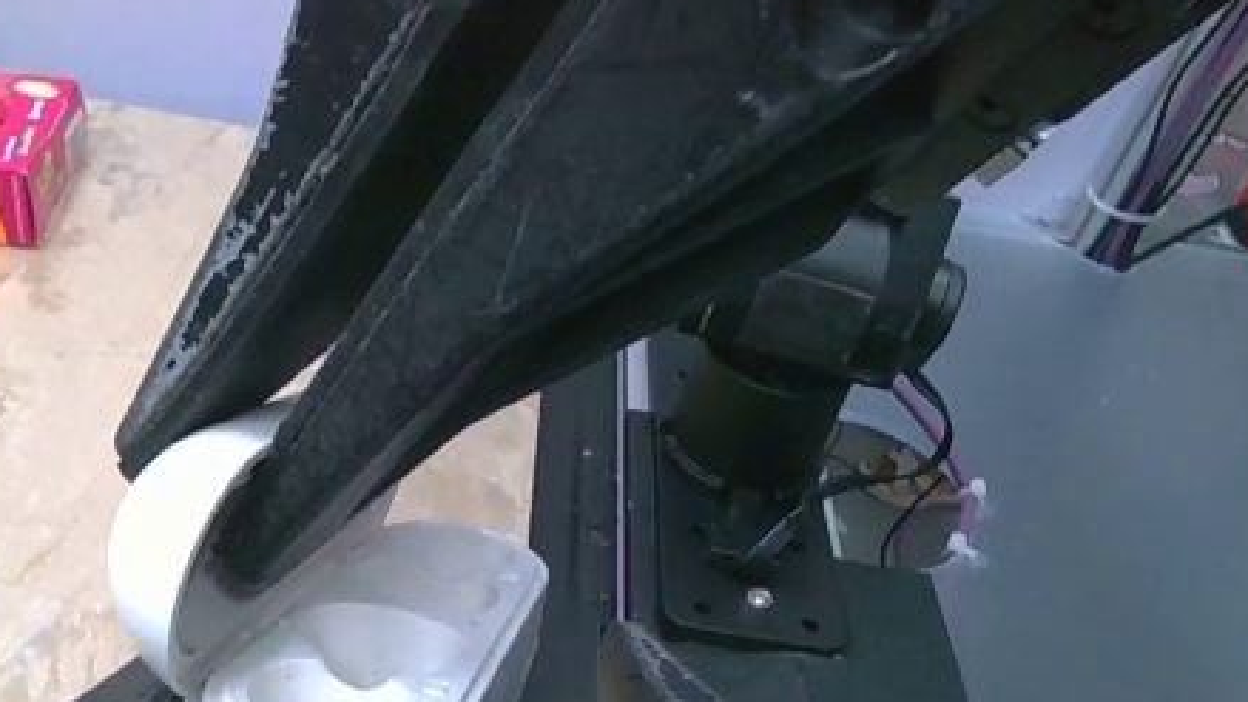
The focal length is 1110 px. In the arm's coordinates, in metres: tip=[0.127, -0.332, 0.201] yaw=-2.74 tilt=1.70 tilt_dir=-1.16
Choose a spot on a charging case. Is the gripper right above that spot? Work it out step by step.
Charging case: at (356, 689)
Where the gripper would land: (417, 646)
Error right in the picture ≈ -0.008 m
Error up in the picture ≈ -0.030 m
Picture right, in the arm's axes = (cos(yaw), sin(yaw)) = (cos(-2.74), sin(-2.74)) = (-0.920, -0.391)
Picture up, in the arm's axes = (-sin(yaw), cos(yaw)) = (0.391, -0.920)
Move = error right * picture right + error up * picture up = -0.008 * (-0.920, -0.391) + (-0.030) * (0.391, -0.920) = (-0.004, 0.031) m
New position = tip + move = (0.127, -0.332) + (-0.004, 0.031) = (0.123, -0.301) m
Length of the move = sqrt((-0.004)^2 + 0.031^2) = 0.031 m
Lined up (within 0.02 m)? 0.031 >= 0.02, so no
